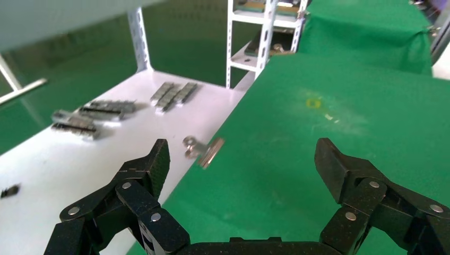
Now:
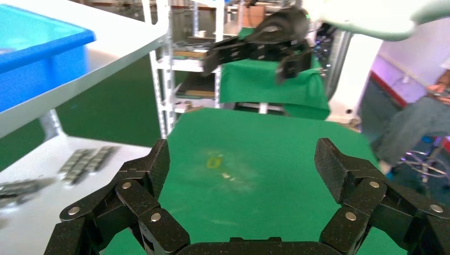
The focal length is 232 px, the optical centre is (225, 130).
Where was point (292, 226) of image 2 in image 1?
[416, 177]
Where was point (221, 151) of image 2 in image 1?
[321, 94]
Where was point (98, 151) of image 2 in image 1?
[184, 86]
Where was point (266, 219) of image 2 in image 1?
[381, 165]
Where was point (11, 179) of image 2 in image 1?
[113, 98]
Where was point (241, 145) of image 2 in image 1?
[342, 91]
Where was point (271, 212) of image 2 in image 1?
[387, 159]
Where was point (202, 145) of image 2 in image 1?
[298, 86]
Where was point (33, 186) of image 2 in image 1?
[131, 107]
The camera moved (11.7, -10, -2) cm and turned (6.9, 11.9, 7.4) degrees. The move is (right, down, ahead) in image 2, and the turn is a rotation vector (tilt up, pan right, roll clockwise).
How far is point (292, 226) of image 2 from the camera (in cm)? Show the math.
Same point in image 1: (416, 177)
Lens distortion: small
With the camera's turn undone = (416, 177) rotated by (-6.9, -11.9, -7.4) degrees = (355, 179)
Parallax in x = 355 - 292 = 63 px
Pixels from centre = 355 - 225 = 130 px
Depth = (focal length * move right - pixels from centre * move ahead) / parallax = (232 * 11.7 - 130 * (-2)) / 63 = (2714.4 - (-260)) / 63 = 2974.4 / 63 = 47.2 cm
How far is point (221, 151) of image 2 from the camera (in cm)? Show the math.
Same point in image 1: (321, 94)
Lens distortion: small
With the camera's turn undone = (321, 94) rotated by (-6.9, -11.9, -7.4) degrees = (264, 115)
Parallax in x = 264 - 221 = 43 px
Pixels from centre = 264 - 225 = 39 px
Depth = (focal length * move right - pixels from centre * move ahead) / parallax = (232 * 11.7 - 39 * (-2)) / 43 = (2714.4 - (-78)) / 43 = 2792.4 / 43 = 64.9 cm
